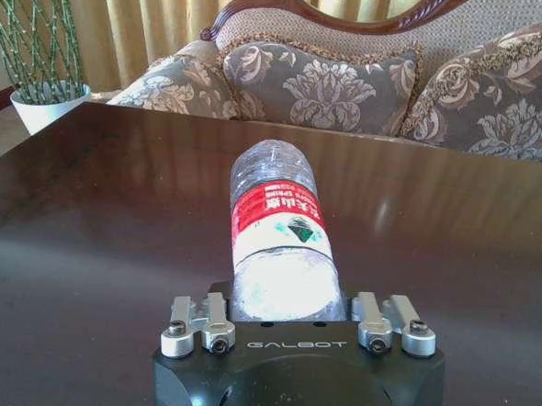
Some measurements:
Query: Figure out whether pixel [62, 129] or pixel [73, 290] is nearer the camera.
A. pixel [73, 290] B. pixel [62, 129]
Result: A
Query: Figure out whether pixel [89, 379] or pixel [108, 141] is nearer the camera.
A. pixel [108, 141] B. pixel [89, 379]
Result: B
Query: Figure out whether pixel [343, 33] or pixel [71, 4] is nearer the camera.
A. pixel [343, 33] B. pixel [71, 4]
Result: A
Query: what's the real distance pixel [73, 290] to pixel [108, 141]
A. 11.2 centimeters B. 20.0 centimeters
Result: B
Query: Need depth of pixel [211, 19] from the camera.
A. 769.5 centimeters B. 199.5 centimeters C. 391.8 centimeters
Result: B
